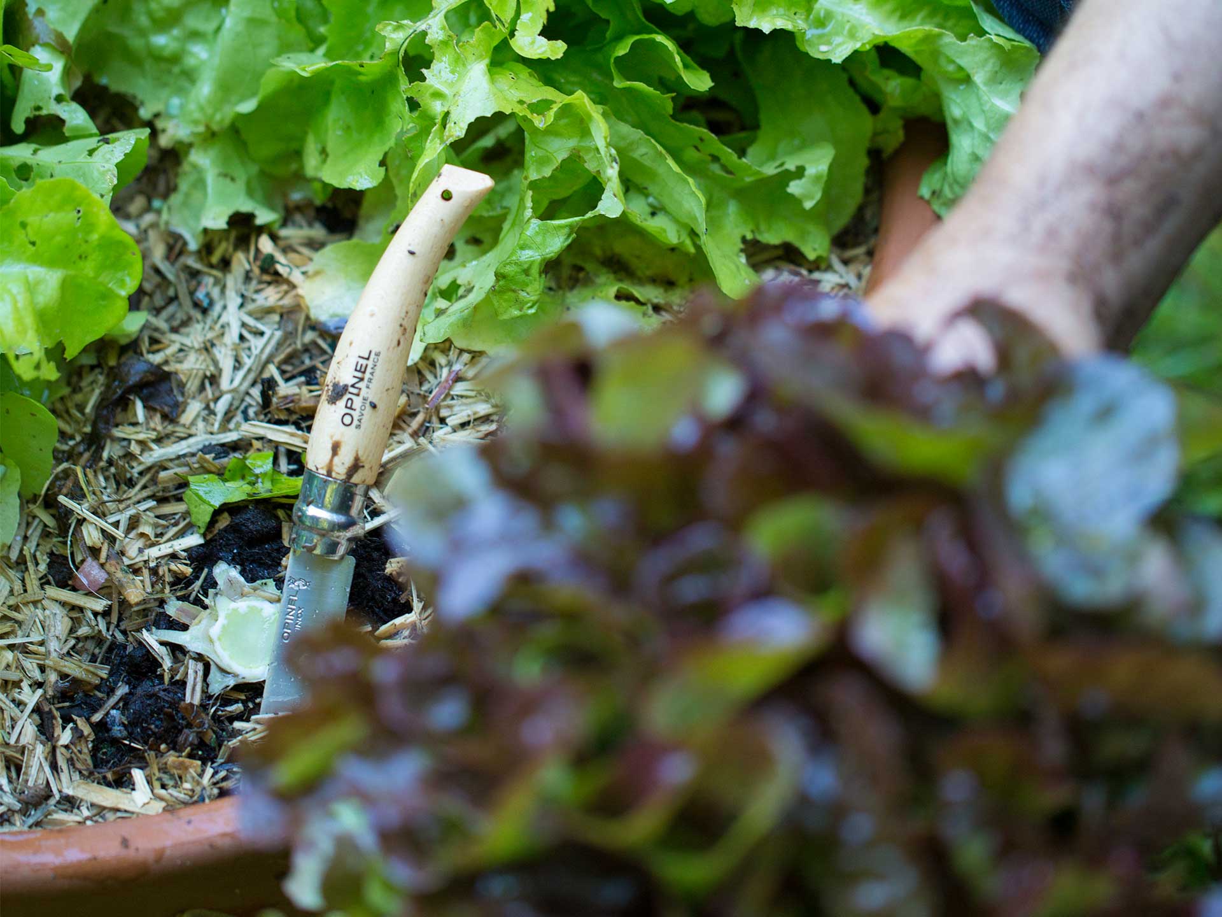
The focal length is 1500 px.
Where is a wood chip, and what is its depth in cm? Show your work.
Position in the image: (114, 798)
Edges: (67, 788), (164, 810)
Apparent size = √((164 − 67)² + (810 − 788)²) = 99 px
True size ≈ 2.6 cm
Depth = focal length × true size ÷ apparent size = 1500 × 2.6 ÷ 99 = 39.4 cm
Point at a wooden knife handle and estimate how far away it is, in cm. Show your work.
Position in the image: (386, 332)
Edges: (328, 476), (455, 168)
Apparent size = √((455 − 328)² + (476 − 168)²) = 333 px
True size ≈ 8.6 cm
Depth = focal length × true size ÷ apparent size = 1500 × 8.6 ÷ 333 = 38.7 cm
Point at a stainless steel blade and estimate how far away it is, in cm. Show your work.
Position in the image: (303, 614)
Edges: (269, 713), (326, 558)
Apparent size = √((326 − 269)² + (713 − 558)²) = 165 px
True size ≈ 4.5 cm
Depth = focal length × true size ÷ apparent size = 1500 × 4.5 ÷ 165 = 40.9 cm
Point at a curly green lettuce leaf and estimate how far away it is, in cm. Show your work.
Position in the image: (328, 118)
Edges: (241, 134), (403, 104)
Apparent size = √((403 − 241)² + (134 − 104)²) = 165 px
True size ≈ 5.4 cm
Depth = focal length × true size ÷ apparent size = 1500 × 5.4 ÷ 165 = 49.1 cm
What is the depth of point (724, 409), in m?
0.255
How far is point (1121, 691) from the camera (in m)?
0.246
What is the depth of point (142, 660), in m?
0.425
